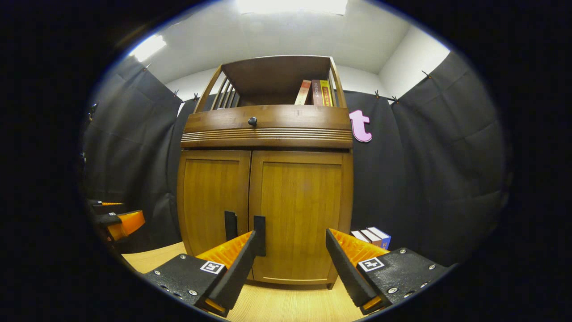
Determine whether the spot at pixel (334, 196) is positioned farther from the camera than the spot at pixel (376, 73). no
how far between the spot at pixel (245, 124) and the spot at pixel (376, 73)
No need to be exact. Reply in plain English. 254 centimetres
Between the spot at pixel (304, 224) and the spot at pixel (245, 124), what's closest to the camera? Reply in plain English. The spot at pixel (304, 224) is in front.
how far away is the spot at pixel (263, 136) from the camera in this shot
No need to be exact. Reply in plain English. I'd estimate 41 centimetres.
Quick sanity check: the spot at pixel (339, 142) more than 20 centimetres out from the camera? yes
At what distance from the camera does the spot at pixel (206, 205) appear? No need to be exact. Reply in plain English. 39 centimetres.
